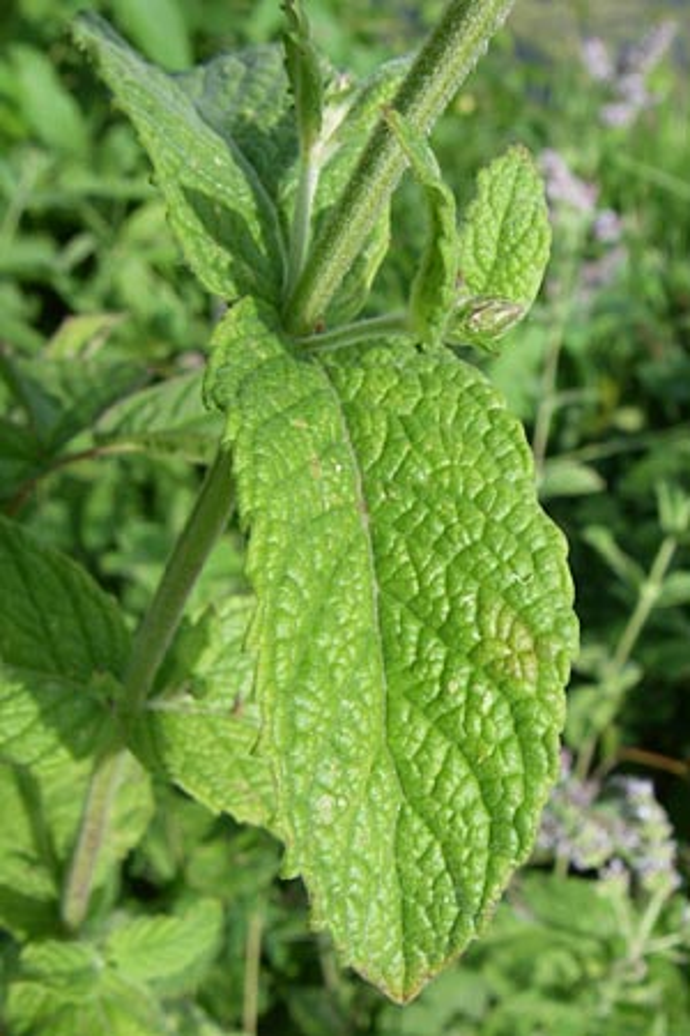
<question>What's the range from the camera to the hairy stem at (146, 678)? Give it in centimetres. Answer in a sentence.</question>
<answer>Measured from the camera, the hairy stem at (146, 678) is 26 cm away.</answer>
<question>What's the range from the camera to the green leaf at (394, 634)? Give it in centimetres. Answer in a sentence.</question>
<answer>Measured from the camera, the green leaf at (394, 634) is 21 cm away.</answer>
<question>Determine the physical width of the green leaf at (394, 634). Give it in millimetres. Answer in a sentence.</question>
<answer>The green leaf at (394, 634) is approximately 30 mm in width.</answer>
